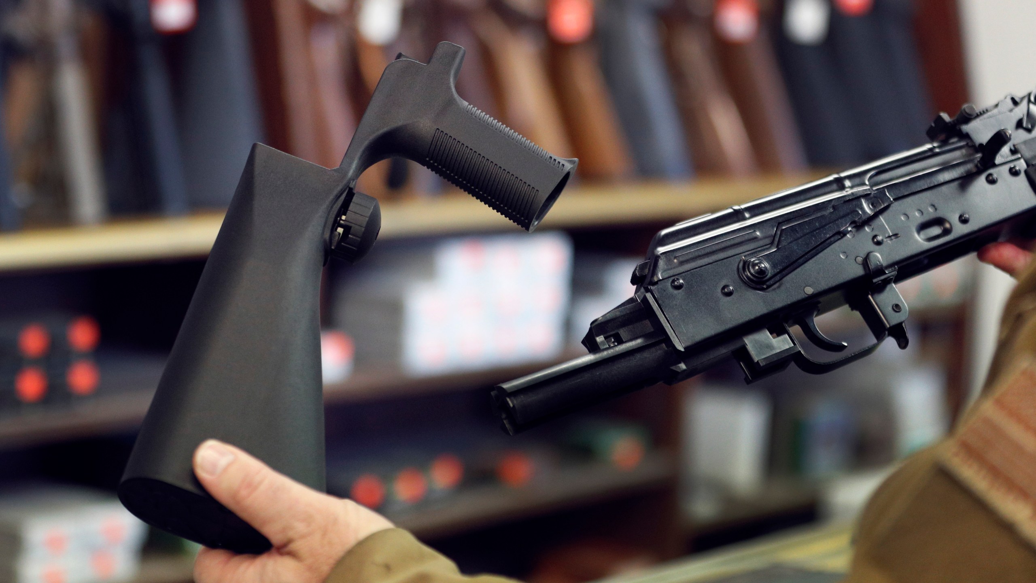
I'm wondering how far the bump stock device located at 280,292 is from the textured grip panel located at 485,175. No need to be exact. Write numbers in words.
Thirteen centimetres

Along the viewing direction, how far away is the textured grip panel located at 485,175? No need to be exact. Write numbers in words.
Seventy-four centimetres

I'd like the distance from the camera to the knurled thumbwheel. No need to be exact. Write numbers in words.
Seventy-two centimetres

